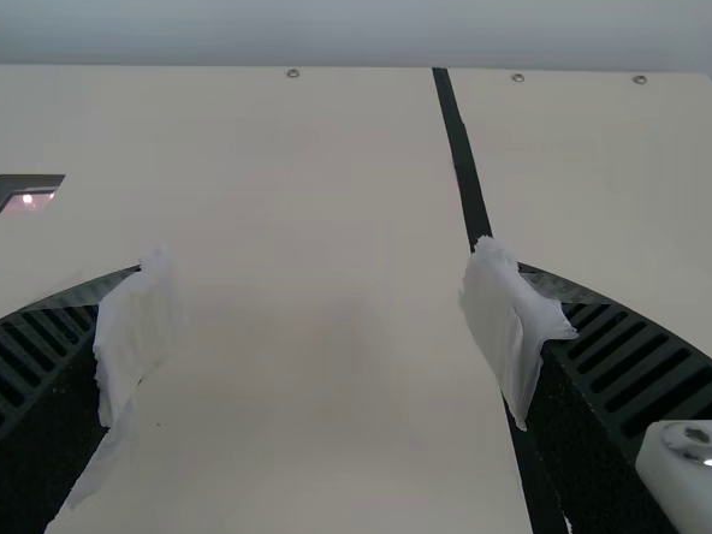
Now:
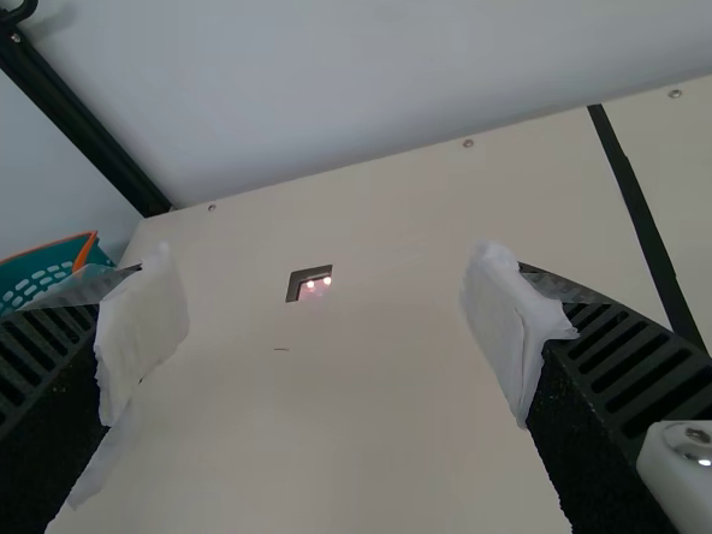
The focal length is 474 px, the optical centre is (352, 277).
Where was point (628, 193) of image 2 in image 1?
[460, 161]
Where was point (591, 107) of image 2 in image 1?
[435, 70]
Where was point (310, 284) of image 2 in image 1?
[28, 198]
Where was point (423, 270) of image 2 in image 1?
[195, 203]
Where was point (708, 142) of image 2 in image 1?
[544, 130]
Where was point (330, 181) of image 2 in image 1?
[104, 78]
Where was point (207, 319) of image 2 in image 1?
out of view
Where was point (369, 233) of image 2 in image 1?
[136, 148]
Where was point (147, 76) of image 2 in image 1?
out of view
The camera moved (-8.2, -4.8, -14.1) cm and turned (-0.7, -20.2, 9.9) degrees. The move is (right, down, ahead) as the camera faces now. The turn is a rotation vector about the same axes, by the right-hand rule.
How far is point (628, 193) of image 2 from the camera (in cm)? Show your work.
Match in image 1: (460, 161)
Lens distortion: small
Corrected for the turn = (460, 161) rotated by (0.7, 20.2, -9.9) degrees = (632, 101)
Parallax in y = 101 - 193 = -92 px
Pixels from centre = 101 - 277 = -176 px
Depth = (focal length * move down - pixels from centre * move ahead) / parallax = (474 * (-4.8) - (-176) * (-14.1)) / (-92) = (-2275.2 - 2481.6) / (-92) = -4756.8 / (-92) = 51.7 cm
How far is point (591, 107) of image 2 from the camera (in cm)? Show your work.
Match in image 1: (435, 70)
Lens distortion: small
Corrected for the turn = (435, 70) rotated by (0.7, 20.2, -9.9) degrees = (582, 9)
Parallax in y = 9 - 107 = -98 px
Pixels from centre = 9 - 277 = -268 px
Depth = (focal length * move down - pixels from centre * move ahead) / parallax = (474 * (-4.8) - (-268) * (-14.1)) / (-98) = (-2275.2 - 3778.8) / (-98) = -6054 / (-98) = 61.8 cm
